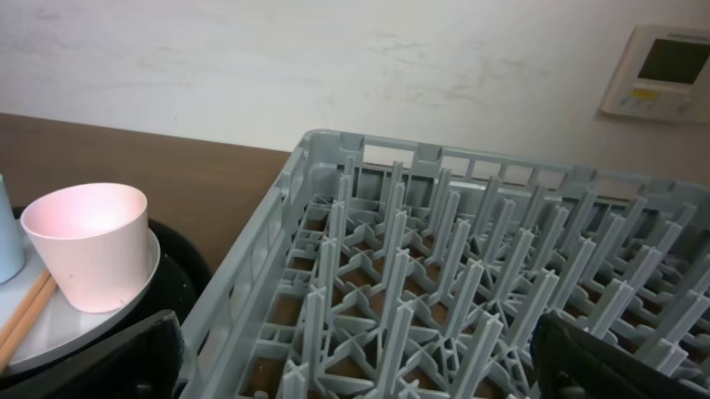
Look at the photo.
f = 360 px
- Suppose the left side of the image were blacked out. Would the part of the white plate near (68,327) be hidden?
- Yes
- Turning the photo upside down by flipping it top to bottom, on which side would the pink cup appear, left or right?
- Left
